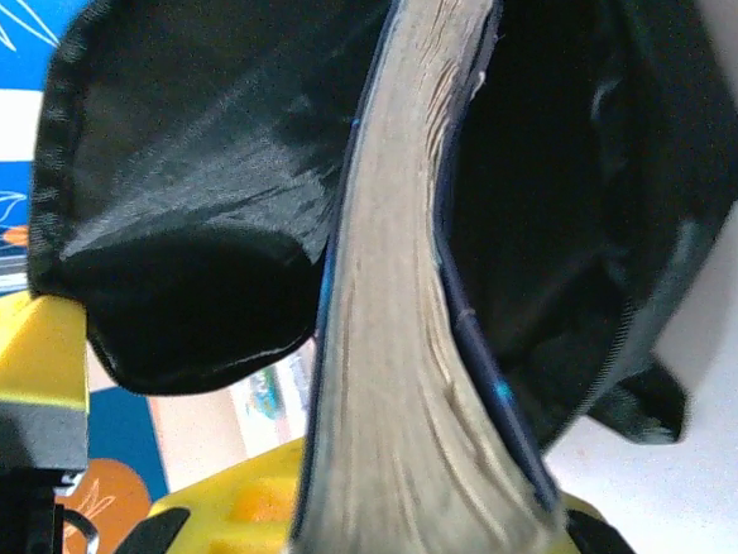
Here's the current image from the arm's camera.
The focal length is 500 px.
Prompt: depth from camera for the spot at column 135, row 108
Give it in cm. Answer in JSON.
Response: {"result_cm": 15.6}

Prompt: How far away does the spot at column 73, row 335 sit from the point where this was shot, in cm? Answer in JSON.
Response: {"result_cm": 17.6}

Prompt: Camera distance of the spot at column 349, row 300, in cm? Answer in JSON.
Response: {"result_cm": 6.5}

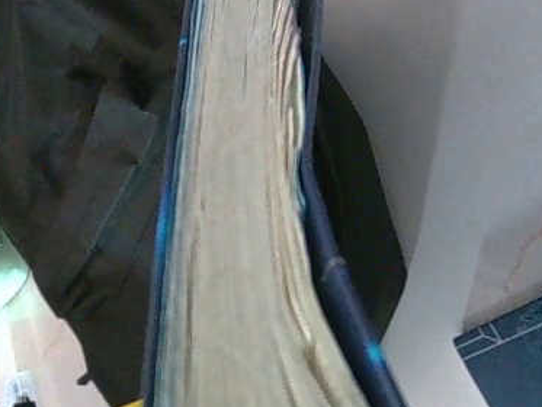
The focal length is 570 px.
Prompt: depth from camera for the spot at column 279, row 5
Give it in cm. Answer in JSON.
Response: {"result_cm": 7.4}

Prompt: How far away does the spot at column 76, row 239 sit from the point where this was shot, in cm? Answer in JSON.
Response: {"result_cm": 37.8}

Prompt: Camera distance of the spot at column 69, row 29, in cm? Answer in JSON.
Response: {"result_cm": 33.3}

